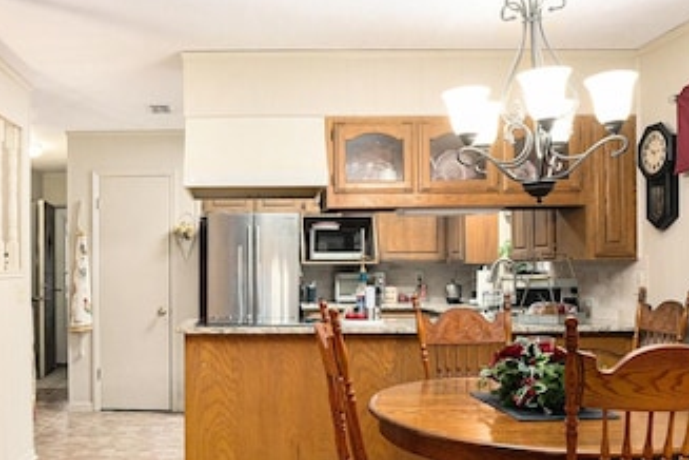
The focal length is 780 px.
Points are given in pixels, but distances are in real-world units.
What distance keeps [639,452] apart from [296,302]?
4.16 m

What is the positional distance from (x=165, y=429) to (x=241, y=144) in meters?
2.61

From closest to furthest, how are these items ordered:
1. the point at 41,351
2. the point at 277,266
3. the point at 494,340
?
1. the point at 494,340
2. the point at 277,266
3. the point at 41,351

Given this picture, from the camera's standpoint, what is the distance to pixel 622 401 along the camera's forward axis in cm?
206

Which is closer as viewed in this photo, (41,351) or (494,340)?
(494,340)

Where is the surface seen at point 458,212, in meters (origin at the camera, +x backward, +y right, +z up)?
(-5.07, 0.70, 0.11)

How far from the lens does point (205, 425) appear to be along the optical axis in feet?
13.8

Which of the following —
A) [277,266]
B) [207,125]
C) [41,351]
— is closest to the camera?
[207,125]

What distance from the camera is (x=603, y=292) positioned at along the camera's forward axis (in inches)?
206

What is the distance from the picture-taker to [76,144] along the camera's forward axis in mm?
6715

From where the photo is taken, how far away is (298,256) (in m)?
6.24

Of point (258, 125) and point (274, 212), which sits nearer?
point (258, 125)

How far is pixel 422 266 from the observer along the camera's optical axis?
668cm

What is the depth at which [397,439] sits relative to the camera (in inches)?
104

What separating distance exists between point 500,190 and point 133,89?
2530mm

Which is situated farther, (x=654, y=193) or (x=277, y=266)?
(x=277, y=266)

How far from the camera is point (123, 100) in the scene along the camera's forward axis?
220 inches

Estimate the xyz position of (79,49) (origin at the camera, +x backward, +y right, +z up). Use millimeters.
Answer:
(-4254, -1511, 1028)

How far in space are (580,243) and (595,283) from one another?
1.57 feet

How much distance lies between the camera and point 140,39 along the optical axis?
4.14 meters

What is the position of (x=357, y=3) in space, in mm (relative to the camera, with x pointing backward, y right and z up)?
(-3785, 48, 1087)

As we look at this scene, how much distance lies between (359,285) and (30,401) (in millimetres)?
2809

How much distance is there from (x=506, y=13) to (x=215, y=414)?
260 centimetres
